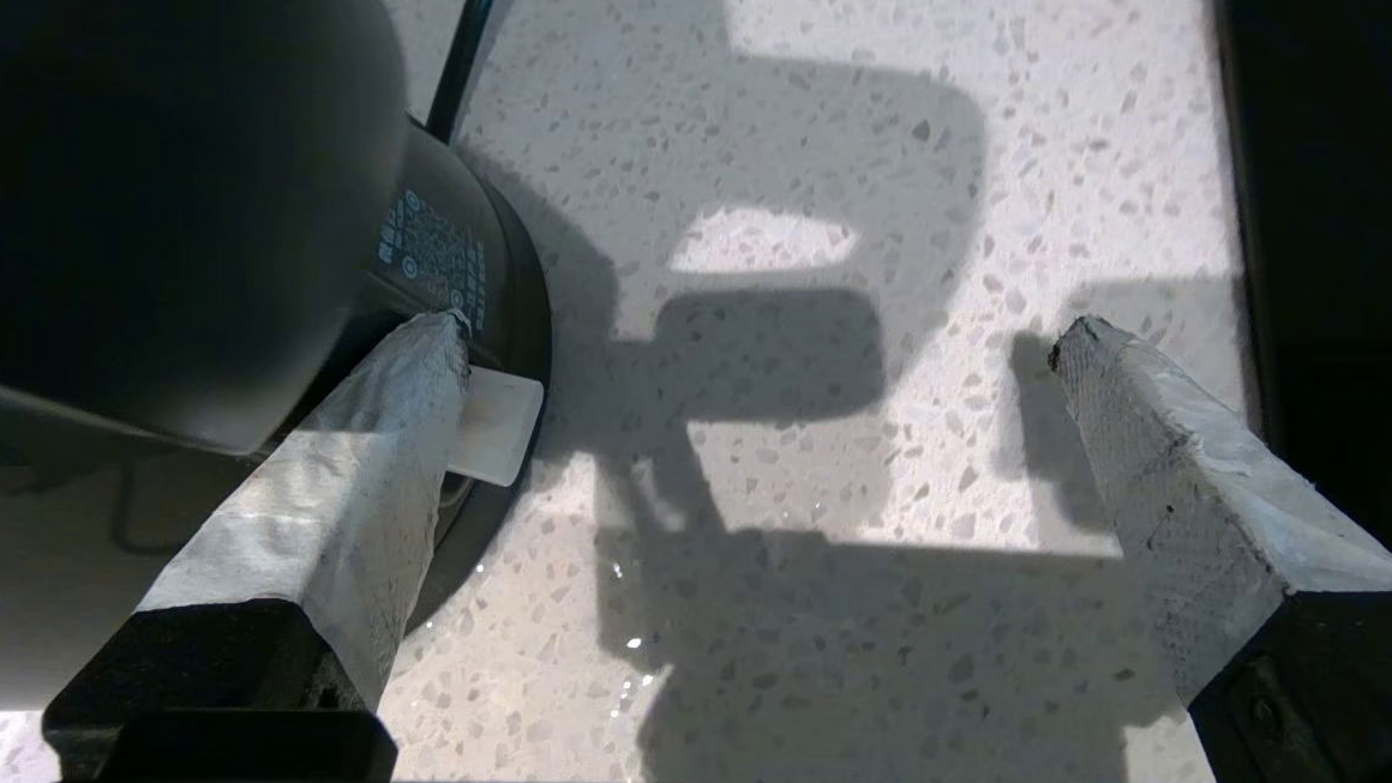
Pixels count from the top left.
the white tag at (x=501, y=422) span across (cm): 1.1
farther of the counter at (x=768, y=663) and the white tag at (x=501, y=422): counter
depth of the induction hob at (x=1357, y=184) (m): 0.134
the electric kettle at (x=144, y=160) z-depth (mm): 63
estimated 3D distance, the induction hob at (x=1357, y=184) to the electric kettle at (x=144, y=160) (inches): 6.9
